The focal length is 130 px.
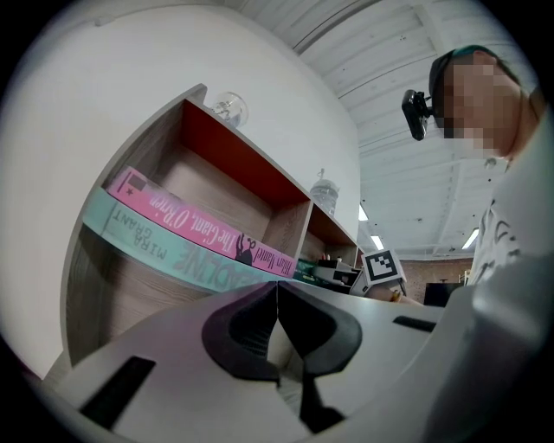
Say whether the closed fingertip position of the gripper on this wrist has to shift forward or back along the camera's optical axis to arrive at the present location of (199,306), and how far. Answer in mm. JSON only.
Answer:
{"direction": "back", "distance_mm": 46}

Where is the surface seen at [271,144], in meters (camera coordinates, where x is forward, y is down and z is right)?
(0.401, -0.250, -0.016)

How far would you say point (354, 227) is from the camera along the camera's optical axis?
765 millimetres

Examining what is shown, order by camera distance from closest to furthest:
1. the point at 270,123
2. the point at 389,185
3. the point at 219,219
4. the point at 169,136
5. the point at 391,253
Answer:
the point at 169,136 < the point at 391,253 < the point at 219,219 < the point at 270,123 < the point at 389,185

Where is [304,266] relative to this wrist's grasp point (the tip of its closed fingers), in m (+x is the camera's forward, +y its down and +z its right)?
(0.183, 0.055, 0.058)

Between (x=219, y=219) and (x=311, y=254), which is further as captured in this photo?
(x=311, y=254)

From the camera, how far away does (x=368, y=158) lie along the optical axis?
163.1 cm

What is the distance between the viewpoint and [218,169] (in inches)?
11.39

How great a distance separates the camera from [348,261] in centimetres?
43.8

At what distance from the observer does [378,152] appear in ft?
4.820

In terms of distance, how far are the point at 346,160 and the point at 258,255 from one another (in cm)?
96.8

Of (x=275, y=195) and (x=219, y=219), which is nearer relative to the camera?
(x=219, y=219)

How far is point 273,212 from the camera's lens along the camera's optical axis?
1.246 feet

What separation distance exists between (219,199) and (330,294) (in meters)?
0.287

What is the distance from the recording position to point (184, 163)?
9.56 inches

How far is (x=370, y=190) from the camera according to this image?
2157 millimetres

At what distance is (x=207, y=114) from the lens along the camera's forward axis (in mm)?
158

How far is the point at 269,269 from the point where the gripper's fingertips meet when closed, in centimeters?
6.2

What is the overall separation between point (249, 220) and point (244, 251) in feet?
0.640

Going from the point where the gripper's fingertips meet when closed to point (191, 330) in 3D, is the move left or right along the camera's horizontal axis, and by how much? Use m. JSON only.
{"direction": "left", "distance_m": 0.046}

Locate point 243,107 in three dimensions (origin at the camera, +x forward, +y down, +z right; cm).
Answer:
(24.6, -26.2, -7.5)

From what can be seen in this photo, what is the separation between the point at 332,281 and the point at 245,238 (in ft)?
0.662

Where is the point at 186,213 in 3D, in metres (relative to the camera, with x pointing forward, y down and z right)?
(0.109, -0.006, -0.084)

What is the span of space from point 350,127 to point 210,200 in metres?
1.532

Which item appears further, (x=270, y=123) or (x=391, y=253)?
(x=270, y=123)

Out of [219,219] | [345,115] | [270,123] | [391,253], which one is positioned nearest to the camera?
[391,253]

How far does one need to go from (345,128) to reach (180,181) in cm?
135.2
